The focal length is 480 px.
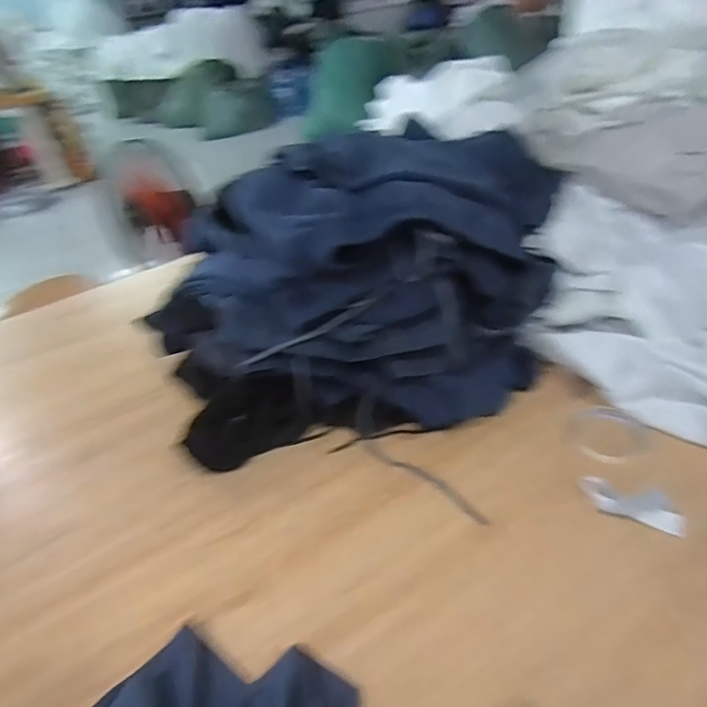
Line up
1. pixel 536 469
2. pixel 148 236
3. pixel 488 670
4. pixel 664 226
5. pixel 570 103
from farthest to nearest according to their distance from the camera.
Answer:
pixel 148 236, pixel 570 103, pixel 664 226, pixel 536 469, pixel 488 670

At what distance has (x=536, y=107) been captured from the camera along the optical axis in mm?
1073

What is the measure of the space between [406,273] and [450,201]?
5.27 inches

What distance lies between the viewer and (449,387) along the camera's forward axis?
2.048 ft

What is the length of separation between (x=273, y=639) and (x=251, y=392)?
1.087 feet

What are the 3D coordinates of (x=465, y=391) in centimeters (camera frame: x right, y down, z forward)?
(14.9, 5.0, 63.7)

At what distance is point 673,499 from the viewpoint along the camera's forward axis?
53.7 cm

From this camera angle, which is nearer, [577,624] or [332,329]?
[577,624]

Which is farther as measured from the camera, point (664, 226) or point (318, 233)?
point (664, 226)

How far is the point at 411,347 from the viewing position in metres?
0.600

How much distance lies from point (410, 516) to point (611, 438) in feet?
0.891

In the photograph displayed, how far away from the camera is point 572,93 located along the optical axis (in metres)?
1.028

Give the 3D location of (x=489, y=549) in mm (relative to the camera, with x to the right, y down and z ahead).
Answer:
(149, 215, 527)

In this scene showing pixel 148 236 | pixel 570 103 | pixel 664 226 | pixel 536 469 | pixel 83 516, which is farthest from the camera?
pixel 148 236

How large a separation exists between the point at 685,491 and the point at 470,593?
274 mm

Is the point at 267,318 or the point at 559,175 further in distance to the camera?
the point at 559,175

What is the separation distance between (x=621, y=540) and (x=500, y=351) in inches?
10.49

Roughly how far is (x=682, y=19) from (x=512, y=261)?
0.958 m

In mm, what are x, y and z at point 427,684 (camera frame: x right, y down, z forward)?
(68, 302, 438)

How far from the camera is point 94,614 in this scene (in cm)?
58.9

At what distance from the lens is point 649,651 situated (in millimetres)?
436

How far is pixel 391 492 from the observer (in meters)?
0.600

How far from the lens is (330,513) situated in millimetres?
591
